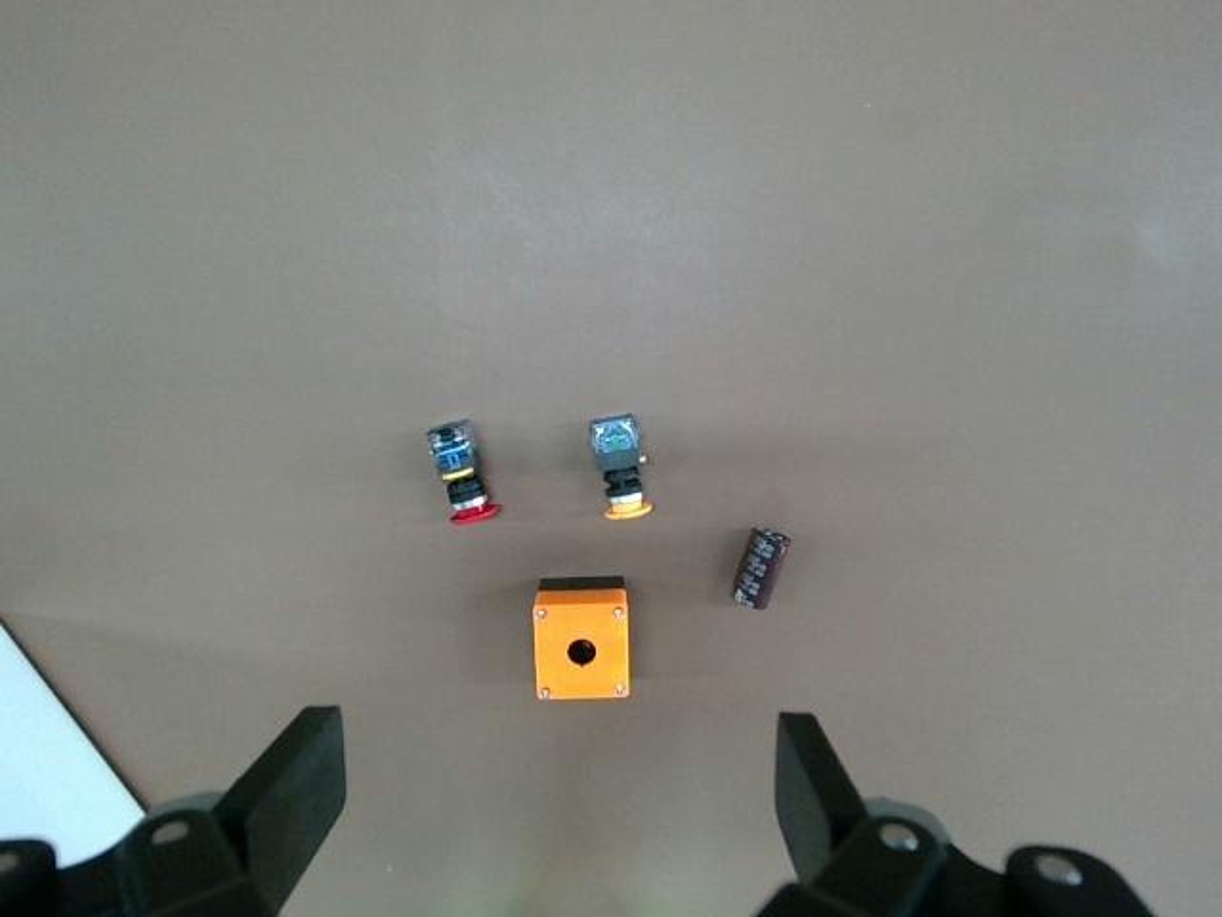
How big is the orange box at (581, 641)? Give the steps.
Real size: about 9.5 cm
Endpoints: (581, 577), (581, 698)
Apparent size = 698 - 577 = 121 px
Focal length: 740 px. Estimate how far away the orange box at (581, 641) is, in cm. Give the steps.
Depth = focal length * real size / apparent size = 740 * 9.5 / 121 = 58.1 cm
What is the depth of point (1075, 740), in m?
0.66
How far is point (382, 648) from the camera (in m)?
0.63
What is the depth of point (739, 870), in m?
0.68
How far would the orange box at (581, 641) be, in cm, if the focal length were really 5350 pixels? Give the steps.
Depth = focal length * real size / apparent size = 5350 * 9.5 / 121 = 420.0 cm
